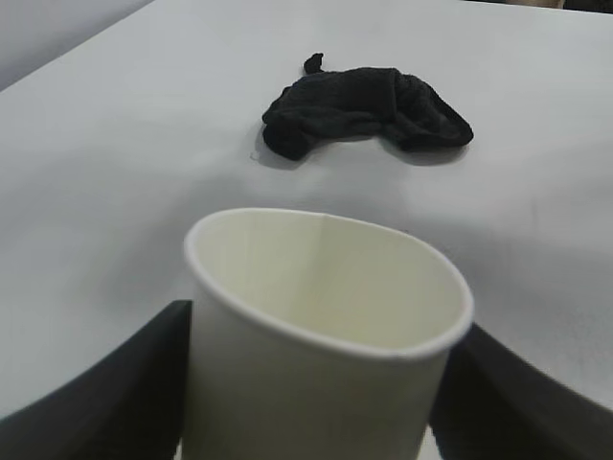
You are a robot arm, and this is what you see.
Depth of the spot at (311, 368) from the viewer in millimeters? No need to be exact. Close to 81 mm.
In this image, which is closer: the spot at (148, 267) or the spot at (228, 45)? Pretty sure it's the spot at (148, 267).
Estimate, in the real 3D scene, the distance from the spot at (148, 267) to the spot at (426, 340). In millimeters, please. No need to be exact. Looks like 172 mm.
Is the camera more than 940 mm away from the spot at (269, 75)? No.
